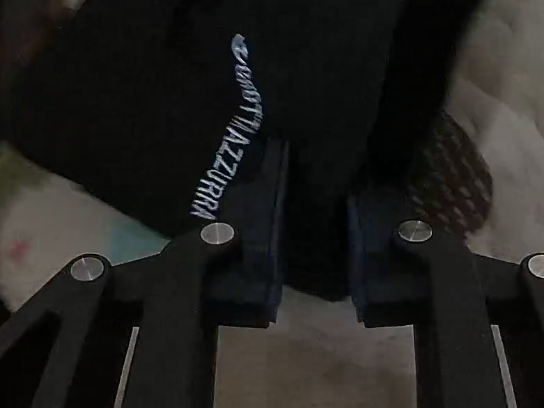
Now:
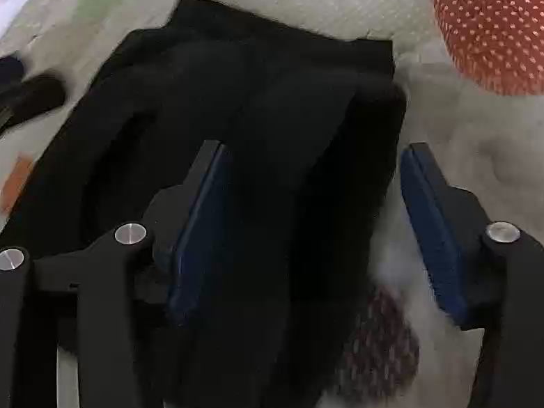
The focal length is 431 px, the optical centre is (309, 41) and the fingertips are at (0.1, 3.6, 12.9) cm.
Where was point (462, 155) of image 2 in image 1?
[536, 8]
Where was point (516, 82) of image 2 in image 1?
out of view
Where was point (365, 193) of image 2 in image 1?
[450, 19]
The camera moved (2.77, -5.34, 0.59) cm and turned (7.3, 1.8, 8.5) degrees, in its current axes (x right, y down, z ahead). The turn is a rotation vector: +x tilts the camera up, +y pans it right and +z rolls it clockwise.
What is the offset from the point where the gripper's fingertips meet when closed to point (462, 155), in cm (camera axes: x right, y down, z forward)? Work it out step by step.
Same point in image 1: (536, 8)
Lens distortion: too large to triangulate
Depth by eye: about 16.4 cm
Right of the camera: about 6.2 cm
Down from the camera: about 4.7 cm
From the fingertips = (right, down, depth) - fingertips = (6.2, 4.7, 16.4) - (0.1, 3.6, 12.9) = (6.1, 1.1, 3.5) cm
Between the fingers? no
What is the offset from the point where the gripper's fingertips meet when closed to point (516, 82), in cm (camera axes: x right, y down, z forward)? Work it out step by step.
Same point in image 1: out of view, so can't triangulate
Depth by eye: about 17.1 cm
Right of the camera: about 9.0 cm
Down from the camera: about 1.8 cm
From the fingertips = (right, down, depth) - fingertips = (9.0, 1.8, 17.1) - (0.1, 3.6, 12.9) = (8.9, -1.8, 4.2) cm
Between the fingers? no
